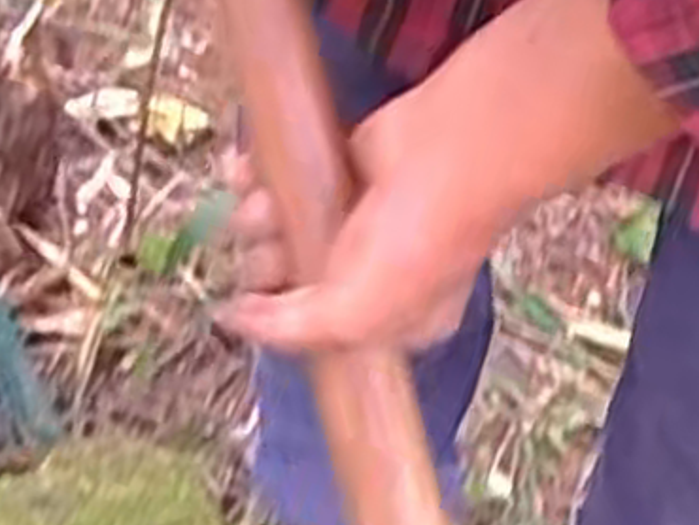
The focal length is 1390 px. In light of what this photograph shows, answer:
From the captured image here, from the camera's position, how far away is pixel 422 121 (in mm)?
403

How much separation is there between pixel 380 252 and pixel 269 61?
0.08 m

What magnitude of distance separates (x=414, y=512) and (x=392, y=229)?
9.9 cm

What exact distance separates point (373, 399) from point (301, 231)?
2.29 inches

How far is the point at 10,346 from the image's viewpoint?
3.274 ft

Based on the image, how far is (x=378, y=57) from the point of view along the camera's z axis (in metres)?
0.53

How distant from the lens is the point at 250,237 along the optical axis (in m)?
0.45

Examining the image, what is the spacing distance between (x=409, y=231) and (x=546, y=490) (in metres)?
0.62

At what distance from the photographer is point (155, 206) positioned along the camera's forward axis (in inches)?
43.96

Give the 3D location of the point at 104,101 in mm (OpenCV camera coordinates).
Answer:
(-204, -135, 1153)

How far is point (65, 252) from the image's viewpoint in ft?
3.45

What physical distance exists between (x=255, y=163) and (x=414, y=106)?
66mm

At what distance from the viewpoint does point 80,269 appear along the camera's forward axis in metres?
1.06

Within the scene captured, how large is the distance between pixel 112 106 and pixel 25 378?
0.854 ft

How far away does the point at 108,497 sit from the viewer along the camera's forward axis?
92.5 centimetres

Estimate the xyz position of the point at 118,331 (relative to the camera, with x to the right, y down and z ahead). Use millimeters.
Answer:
(-172, 51, 1031)

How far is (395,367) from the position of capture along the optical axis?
17.49 inches

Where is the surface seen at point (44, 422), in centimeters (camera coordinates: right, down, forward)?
(-22.6, 11.8, 102.6)
